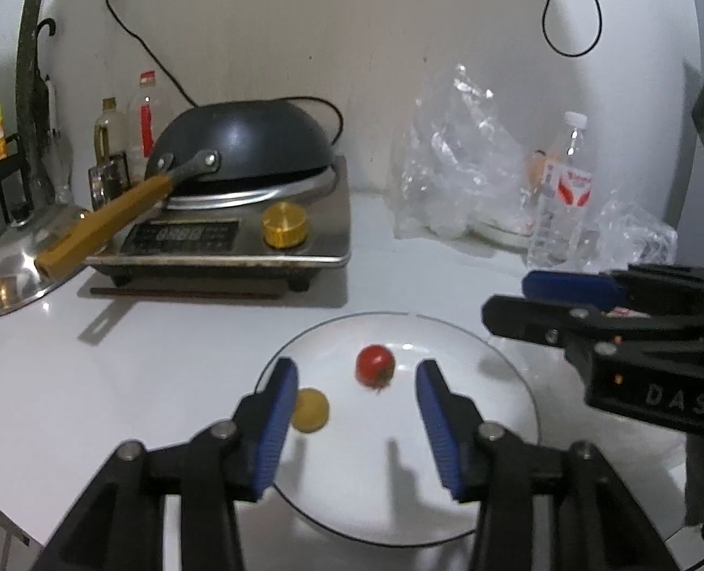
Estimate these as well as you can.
**Am I right that point [552, 342] is closer to the camera than point [219, 256], or not? Answer yes or no.**
yes

**How far into the scene is point [349, 159], counting from the camera? A rough figure will do.**
~26 in

**Checking: how far is point [444, 192] from my camera right now? A rough figure will do.**
~16 in

**distance camera point [499, 122]
A rough figure will do.**
~13 in

**Estimate the camera's range to point [178, 238]. A rough figure will do.**
~11 in

**Tell me the distance from the viewpoint to point [229, 378]. A rough figure will do.**
~9 in

**Can you estimate how far point [178, 238] is from point [552, 342]? A rough figure will do.**
~12 in

**I'd like to know the distance between point [219, 256] and point [229, 378]. A rough figure will do.**
~4 in

